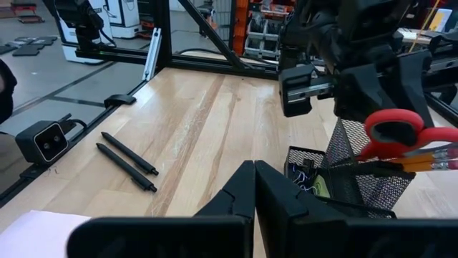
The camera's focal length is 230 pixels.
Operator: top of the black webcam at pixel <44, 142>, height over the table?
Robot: 5.2 cm
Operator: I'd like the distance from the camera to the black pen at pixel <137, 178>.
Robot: 30.9 cm
